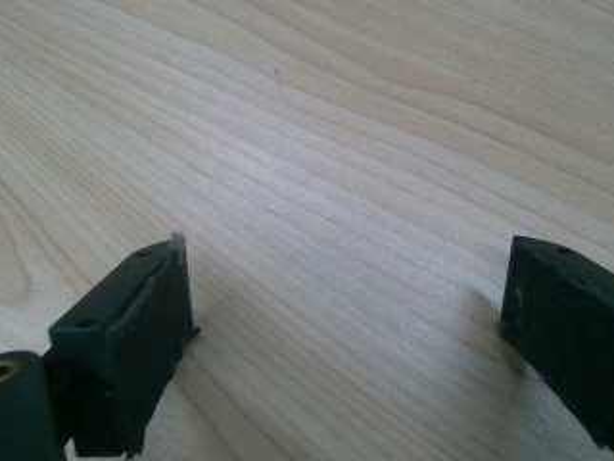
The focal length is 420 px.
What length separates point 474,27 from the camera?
16.1cm

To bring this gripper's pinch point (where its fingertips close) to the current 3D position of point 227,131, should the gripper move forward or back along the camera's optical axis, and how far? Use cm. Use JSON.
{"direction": "forward", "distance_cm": 2.3}

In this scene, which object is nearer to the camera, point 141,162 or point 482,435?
point 482,435

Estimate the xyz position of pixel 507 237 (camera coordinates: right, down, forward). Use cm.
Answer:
(5.7, 0.2, 11.7)

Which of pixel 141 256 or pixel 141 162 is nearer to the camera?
pixel 141 256

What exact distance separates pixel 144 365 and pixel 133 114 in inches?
3.87

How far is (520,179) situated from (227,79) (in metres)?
0.103

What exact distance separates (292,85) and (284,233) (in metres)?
0.058

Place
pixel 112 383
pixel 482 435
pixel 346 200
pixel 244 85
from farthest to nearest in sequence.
pixel 244 85
pixel 346 200
pixel 482 435
pixel 112 383

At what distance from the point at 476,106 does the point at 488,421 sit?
0.099m

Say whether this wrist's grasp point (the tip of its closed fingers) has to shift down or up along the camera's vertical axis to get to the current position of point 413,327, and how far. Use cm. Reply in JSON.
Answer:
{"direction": "down", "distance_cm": 1.8}

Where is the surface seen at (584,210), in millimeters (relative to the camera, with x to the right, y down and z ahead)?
(82, -6, 121)

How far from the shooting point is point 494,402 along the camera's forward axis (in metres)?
0.097

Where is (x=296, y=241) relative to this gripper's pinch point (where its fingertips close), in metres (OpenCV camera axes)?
(-0.013, -0.003, 0.004)

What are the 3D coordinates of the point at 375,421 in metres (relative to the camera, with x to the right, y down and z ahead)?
(0.016, 0.044, 0.095)

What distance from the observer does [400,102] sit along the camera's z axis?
141 millimetres

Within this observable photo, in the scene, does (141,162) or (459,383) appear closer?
(459,383)

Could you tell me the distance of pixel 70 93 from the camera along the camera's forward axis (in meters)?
0.143

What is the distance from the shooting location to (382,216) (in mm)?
120

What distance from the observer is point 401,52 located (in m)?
0.153

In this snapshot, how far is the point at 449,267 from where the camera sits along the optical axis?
11.3 cm

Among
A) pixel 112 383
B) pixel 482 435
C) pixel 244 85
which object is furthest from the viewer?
pixel 244 85

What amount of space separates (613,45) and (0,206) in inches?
8.56

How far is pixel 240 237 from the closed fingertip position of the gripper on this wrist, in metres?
0.029

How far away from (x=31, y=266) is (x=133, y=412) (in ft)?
0.233

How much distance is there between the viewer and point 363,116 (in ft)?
0.454

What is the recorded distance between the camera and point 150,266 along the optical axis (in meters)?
0.075
